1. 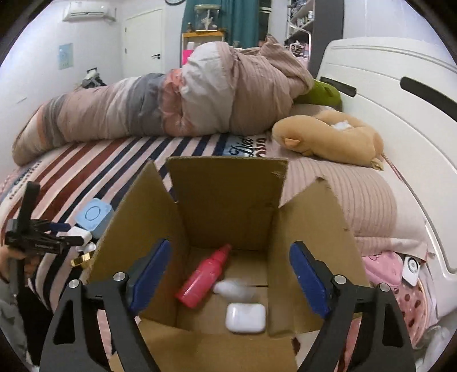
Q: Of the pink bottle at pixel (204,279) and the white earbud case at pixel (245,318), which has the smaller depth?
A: the white earbud case
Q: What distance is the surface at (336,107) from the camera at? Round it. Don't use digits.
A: sixty-seven centimetres
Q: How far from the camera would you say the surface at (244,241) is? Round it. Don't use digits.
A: twenty-seven centimetres
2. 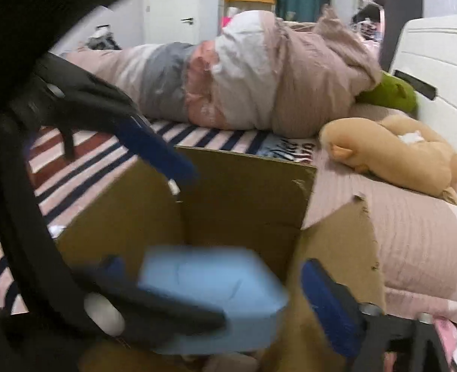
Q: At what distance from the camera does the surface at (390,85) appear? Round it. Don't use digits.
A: fifty-six centimetres
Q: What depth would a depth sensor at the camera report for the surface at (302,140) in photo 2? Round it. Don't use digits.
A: sixty-five centimetres
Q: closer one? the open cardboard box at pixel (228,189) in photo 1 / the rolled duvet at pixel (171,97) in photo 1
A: the open cardboard box
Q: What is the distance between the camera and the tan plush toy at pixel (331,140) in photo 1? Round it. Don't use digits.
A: thirty-four centimetres
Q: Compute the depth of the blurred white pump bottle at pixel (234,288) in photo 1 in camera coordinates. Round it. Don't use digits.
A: twenty-two centimetres
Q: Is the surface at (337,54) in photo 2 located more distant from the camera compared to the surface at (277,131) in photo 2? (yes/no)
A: no
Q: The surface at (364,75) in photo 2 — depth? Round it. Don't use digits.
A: forty-nine centimetres
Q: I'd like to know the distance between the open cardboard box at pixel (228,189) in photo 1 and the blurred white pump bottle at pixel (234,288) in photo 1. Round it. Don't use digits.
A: fourteen centimetres
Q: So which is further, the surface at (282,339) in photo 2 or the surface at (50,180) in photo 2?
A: the surface at (50,180) in photo 2
